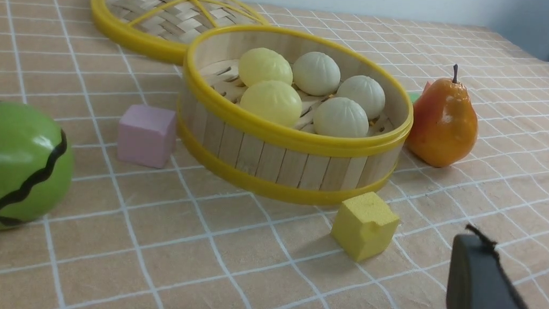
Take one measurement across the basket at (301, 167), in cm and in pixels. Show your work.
Real size ~ 19.6 cm
Edges: (185, 81), (400, 153)
Apparent size = sqrt((400 - 185)**2 + (153 - 81)**2) = 227 px
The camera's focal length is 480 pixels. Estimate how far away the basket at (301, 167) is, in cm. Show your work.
Distance from the camera = focal length * real size / apparent size = 480 * 19.6 / 227 = 41.4 cm
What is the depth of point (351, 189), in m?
0.418
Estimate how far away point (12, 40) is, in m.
0.475
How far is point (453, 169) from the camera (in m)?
0.529
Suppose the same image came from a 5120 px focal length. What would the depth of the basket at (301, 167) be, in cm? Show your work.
Distance from the camera = focal length * real size / apparent size = 5120 * 19.6 / 227 = 442.1 cm
